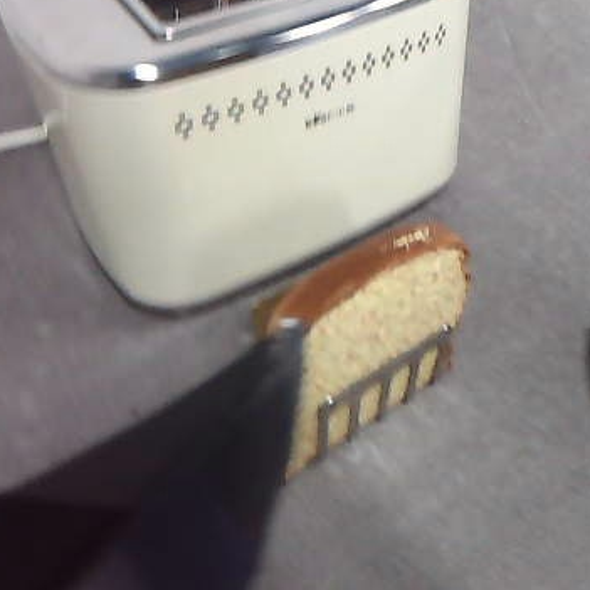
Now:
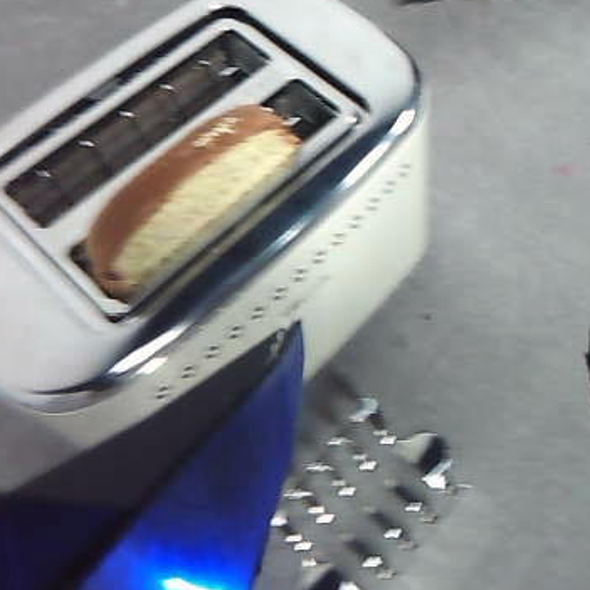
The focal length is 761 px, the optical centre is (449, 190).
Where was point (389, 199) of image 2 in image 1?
[420, 56]
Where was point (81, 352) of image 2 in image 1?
[122, 48]
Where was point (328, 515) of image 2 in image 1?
hidden
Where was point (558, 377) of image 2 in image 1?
[561, 309]
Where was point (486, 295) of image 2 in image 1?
[501, 234]
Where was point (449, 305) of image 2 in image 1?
[463, 235]
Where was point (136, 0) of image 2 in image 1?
out of view
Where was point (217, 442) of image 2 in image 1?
on the gripper
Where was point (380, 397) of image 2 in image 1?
hidden
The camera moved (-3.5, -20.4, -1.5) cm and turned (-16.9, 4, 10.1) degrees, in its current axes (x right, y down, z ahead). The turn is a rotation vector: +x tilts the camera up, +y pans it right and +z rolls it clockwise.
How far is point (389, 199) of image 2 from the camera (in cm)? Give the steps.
In image 1: (420, 56)
Lens distortion: small
Without the rotation = (420, 56) rotated by (16.9, -4, -10.1) degrees = (314, -183)
Parallax in y = -183 - 199 = -382 px
Pixels from centre = -183 - 190 = -373 px
Depth = (focal length * move down - pixels from centre * move ahead) / parallax = (761 * (-20.4) - (-373) * (-1.5)) / (-382) = (-15524.4 - 559.5) / (-382) = -16083.9 / (-382) = 42.1 cm
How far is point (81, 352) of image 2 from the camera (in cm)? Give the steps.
In image 1: (122, 48)
Lens distortion: small
Without the rotation = (122, 48) rotated by (16.9, -4, -10.1) degrees = (-23, -138)
Parallax in y = -138 - 352 = -490 px
Pixels from centre = -138 - 190 = -328 px
Depth = (focal length * move down - pixels from centre * move ahead) / parallax = (761 * (-20.4) - (-328) * (-1.5)) / (-490) = (-15524.4 - 492) / (-490) = -16016.4 / (-490) = 32.7 cm
